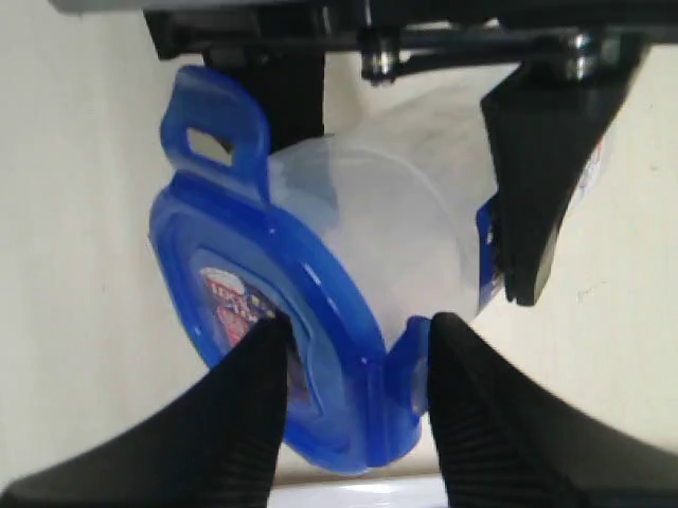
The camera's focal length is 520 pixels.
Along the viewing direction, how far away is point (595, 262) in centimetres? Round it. 26
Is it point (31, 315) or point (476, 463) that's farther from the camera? point (31, 315)
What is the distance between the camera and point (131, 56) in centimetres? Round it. 23
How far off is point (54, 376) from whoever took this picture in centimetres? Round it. 23
